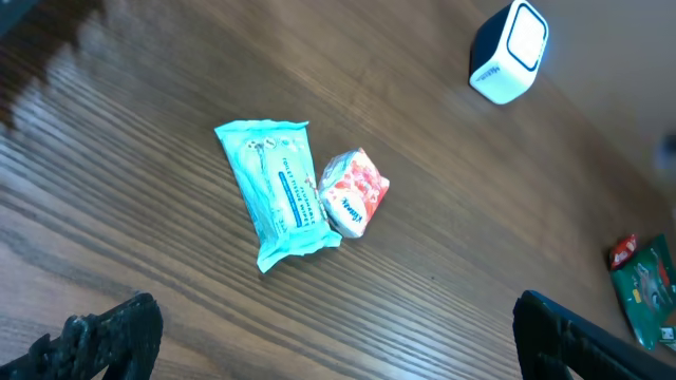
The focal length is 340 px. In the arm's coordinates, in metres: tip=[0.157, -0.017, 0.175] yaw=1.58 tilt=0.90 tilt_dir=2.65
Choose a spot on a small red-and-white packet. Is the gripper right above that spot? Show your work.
Small red-and-white packet: pixel (353, 185)
Going straight down, the gripper lands at: (201, 302)
Error right in the image: about 0.114 m
Error up in the image: about 0.104 m
Image right, in the arm's axes = (cos(yaw), sin(yaw)) = (cos(1.58), sin(1.58)) = (-0.009, 1.000)
Image up, in the arm's axes = (-sin(yaw), cos(yaw)) = (-1.000, -0.009)
Move = error right * image right + error up * image up = 0.114 * (-0.009, 1.000) + 0.104 * (-1.000, -0.009) = (-0.105, 0.113) m
Target = tip + move = (0.157, -0.017) + (-0.105, 0.113) = (0.052, 0.096) m
Length of the move = sqrt((-0.105)^2 + 0.113^2) = 0.154 m
Lined up (within 0.02 m)? 0.154 >= 0.02, so no
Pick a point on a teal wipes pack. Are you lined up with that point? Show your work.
Teal wipes pack: pixel (266, 146)
Going straight down, the gripper lands at: (201, 302)
Error right in the image: about 0.032 m
Error up in the image: about 0.125 m
Image right, in the arm's axes = (cos(yaw), sin(yaw)) = (cos(1.58), sin(1.58)) = (-0.009, 1.000)
Image up, in the arm's axes = (-sin(yaw), cos(yaw)) = (-1.000, -0.009)
Move = error right * image right + error up * image up = 0.032 * (-0.009, 1.000) + 0.125 * (-1.000, -0.009) = (-0.125, 0.031) m
Target = tip + move = (0.157, -0.017) + (-0.125, 0.031) = (0.032, 0.014) m
Length of the move = sqrt((-0.125)^2 + 0.031^2) = 0.129 m
Lined up (within 0.02 m)? 0.129 >= 0.02, so no
